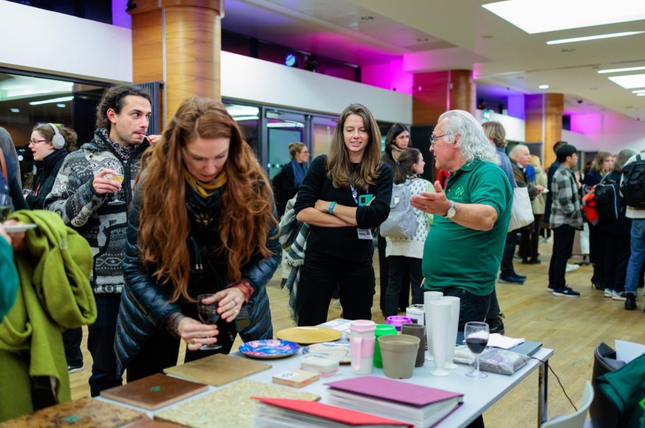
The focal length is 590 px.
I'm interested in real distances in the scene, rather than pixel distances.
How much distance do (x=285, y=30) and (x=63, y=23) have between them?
159 inches

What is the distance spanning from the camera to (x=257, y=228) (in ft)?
6.29

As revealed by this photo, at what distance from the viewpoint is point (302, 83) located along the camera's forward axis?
851cm

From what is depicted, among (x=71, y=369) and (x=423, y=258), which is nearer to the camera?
(x=423, y=258)

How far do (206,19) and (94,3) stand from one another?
1.46 m

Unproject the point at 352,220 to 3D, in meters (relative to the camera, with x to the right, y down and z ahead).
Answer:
(0.14, 0.03, 2.83)

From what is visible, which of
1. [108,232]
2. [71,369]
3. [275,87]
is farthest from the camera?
[275,87]

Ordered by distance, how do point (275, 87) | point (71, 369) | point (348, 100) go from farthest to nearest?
point (348, 100) > point (275, 87) > point (71, 369)

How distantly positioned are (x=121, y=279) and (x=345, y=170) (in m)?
1.19

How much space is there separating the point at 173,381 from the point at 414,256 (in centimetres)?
313

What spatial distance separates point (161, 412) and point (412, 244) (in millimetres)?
3319

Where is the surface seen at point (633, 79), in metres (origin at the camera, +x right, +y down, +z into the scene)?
(6.42, -2.78, 12.27)

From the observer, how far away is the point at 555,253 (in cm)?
620

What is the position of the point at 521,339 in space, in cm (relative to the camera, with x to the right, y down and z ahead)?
(65, 41, 194)

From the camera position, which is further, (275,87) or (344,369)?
(275,87)

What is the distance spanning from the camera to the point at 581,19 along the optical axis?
756 cm

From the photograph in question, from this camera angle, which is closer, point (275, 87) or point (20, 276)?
point (20, 276)

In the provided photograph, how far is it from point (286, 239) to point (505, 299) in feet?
10.9

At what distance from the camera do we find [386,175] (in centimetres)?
296

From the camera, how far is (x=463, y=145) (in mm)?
2459

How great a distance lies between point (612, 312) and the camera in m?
5.57

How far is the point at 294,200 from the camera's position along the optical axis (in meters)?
3.76

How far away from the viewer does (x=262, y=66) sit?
25.4ft
